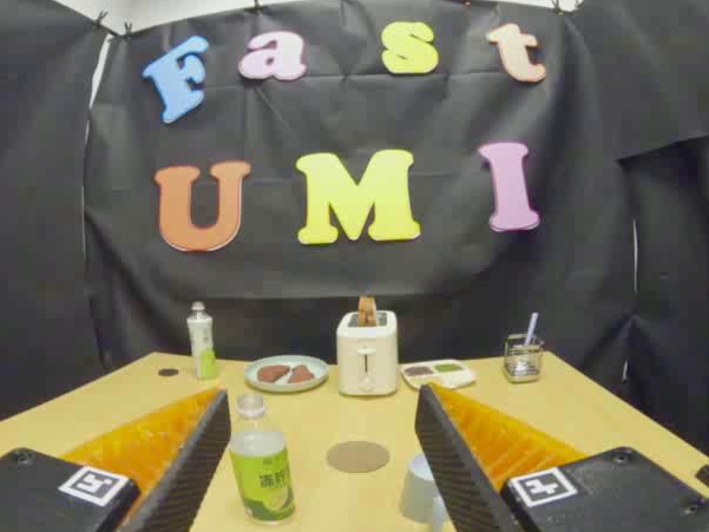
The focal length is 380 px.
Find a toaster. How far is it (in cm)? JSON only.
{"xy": [366, 354], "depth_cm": 70.0}
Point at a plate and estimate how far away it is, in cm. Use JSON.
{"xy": [286, 374], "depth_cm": 82.2}
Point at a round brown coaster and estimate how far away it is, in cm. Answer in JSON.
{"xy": [356, 454], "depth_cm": 46.6}
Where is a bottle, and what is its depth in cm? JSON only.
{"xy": [261, 462], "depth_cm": 28.6}
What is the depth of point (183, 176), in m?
1.093
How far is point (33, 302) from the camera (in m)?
0.832
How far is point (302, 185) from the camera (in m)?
1.063
